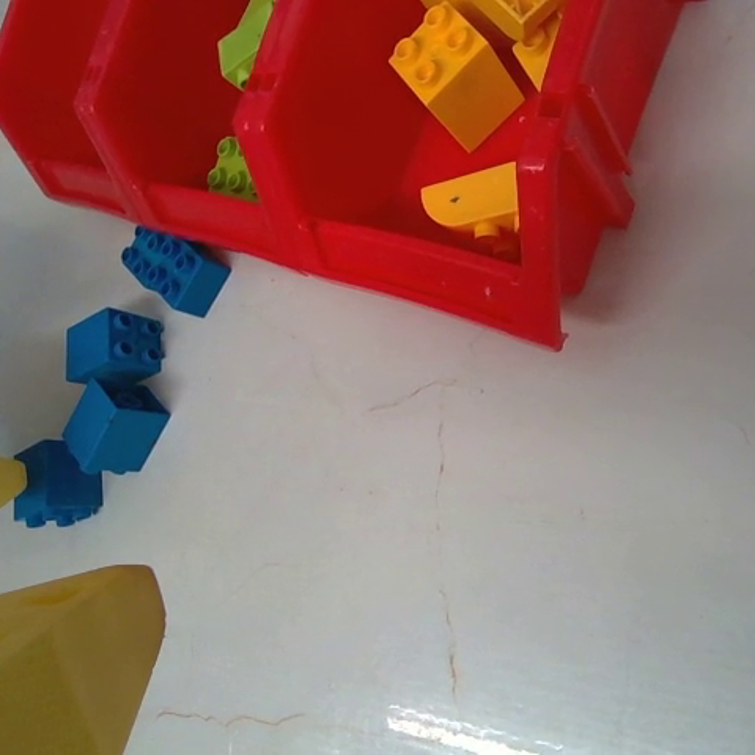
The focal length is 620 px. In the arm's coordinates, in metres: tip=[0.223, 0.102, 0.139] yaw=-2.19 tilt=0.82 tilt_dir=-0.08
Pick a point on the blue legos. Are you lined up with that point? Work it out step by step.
Blue legos: at (114, 425)
Going straight down, the gripper lands at: (652, 552)
Offset right in the image ≈ -0.261 m
Offset up in the image ≈ 0.054 m
Image right, in the arm's axes = (cos(yaw), sin(yaw)) = (cos(-2.19), sin(-2.19)) = (-0.580, -0.814)
Image up, in the arm's axes = (-sin(yaw), cos(yaw)) = (0.814, -0.580)
Move = offset right * image right + offset up * image up = -0.261 * (-0.580, -0.814) + 0.054 * (0.814, -0.580) = (0.195, 0.181) m
Target = tip + move = (0.223, 0.102) + (0.195, 0.181) = (0.418, 0.283) m
Distance to move = sqrt(0.195^2 + 0.181^2) = 0.266 m
Lined up (within 0.02 m)? 0.266 >= 0.02, so no
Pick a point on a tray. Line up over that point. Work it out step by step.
Tray: at (431, 252)
Going straight down, the gripper lands at: (652, 552)
Offset right in the image ≈ -0.059 m
Offset up in the image ≈ 0.100 m
Image right, in the arm's axes = (cos(yaw), sin(yaw)) = (cos(-2.19), sin(-2.19)) = (-0.580, -0.814)
Image up, in the arm's axes = (-sin(yaw), cos(yaw)) = (0.814, -0.580)
Move = offset right * image right + offset up * image up = -0.059 * (-0.580, -0.814) + 0.100 * (0.814, -0.580) = (0.116, -0.010) m
Target = tip + move = (0.223, 0.102) + (0.116, -0.010) = (0.339, 0.092) m
Distance to move = sqrt(0.116^2 + (-0.010)^2) = 0.116 m
Already lined up (within 0.02 m)? 0.116 >= 0.02, so no
